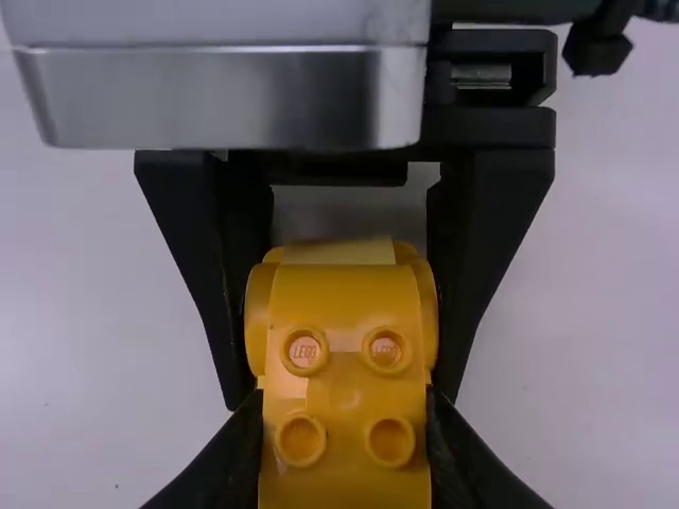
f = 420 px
- what is distance of point (487, 277) to the camera
Report lengths in m. Roughly is fine.
- It's about 0.10 m away.
- ok so the yellow blocks at (345, 371) and point (660, 137), which one is further away from the camera in this shot
- Point (660, 137) is the more distant one.
- What's the depth of point (118, 237) in this frame (m)? Roughly is fine.
- 0.16 m, roughly.
- Range to point (403, 456) (m)? Roughly is fine.
- About 0.08 m.
